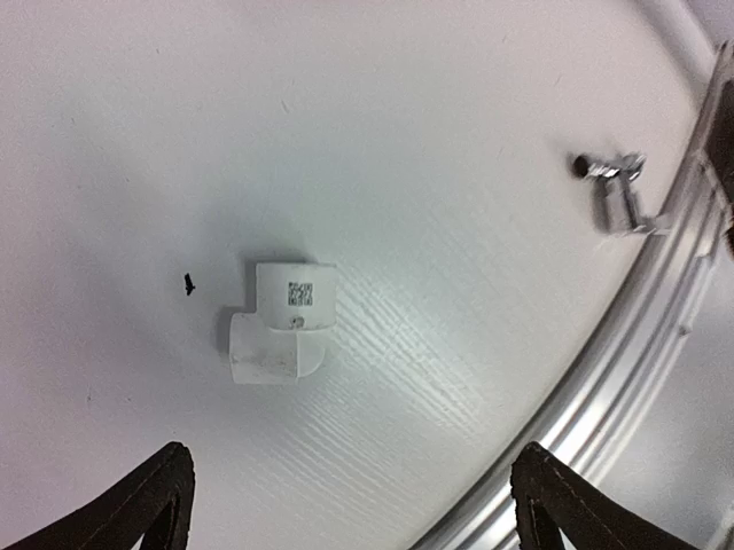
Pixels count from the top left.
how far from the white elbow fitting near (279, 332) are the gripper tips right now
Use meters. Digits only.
0.084
